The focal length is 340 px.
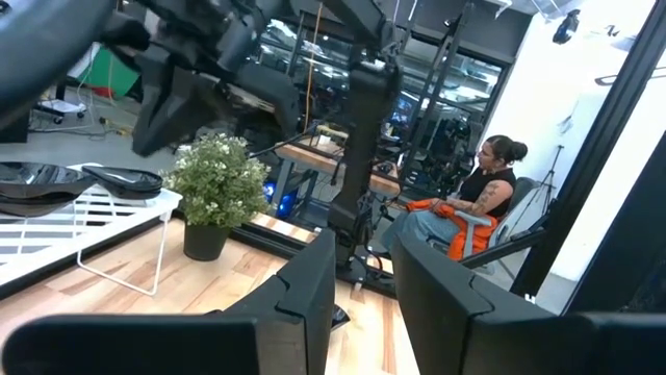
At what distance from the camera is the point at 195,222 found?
0.505 meters

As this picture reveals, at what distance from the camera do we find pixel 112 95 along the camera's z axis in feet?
14.745

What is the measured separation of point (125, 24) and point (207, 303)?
0.371 meters

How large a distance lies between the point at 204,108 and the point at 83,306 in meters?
0.314

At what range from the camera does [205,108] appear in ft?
0.953

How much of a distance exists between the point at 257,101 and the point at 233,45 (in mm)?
48

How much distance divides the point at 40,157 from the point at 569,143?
490.1 cm

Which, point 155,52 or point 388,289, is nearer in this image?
point 155,52

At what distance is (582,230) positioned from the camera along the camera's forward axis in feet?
10.214

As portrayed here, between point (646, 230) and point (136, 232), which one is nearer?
point (136, 232)

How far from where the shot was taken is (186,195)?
497 millimetres

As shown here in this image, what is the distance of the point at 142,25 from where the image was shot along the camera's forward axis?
26.7 cm

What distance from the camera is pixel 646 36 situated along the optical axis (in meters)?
0.515

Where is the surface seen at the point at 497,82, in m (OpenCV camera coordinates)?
(1.931, -1.283, 3.970)

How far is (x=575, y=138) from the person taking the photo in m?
3.527

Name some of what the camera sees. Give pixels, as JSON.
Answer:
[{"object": "seated person", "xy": [484, 193]}]

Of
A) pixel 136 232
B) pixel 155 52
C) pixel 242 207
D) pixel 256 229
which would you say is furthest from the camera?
pixel 256 229

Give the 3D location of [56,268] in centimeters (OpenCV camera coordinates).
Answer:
(-38.0, 10.5, 45.4)
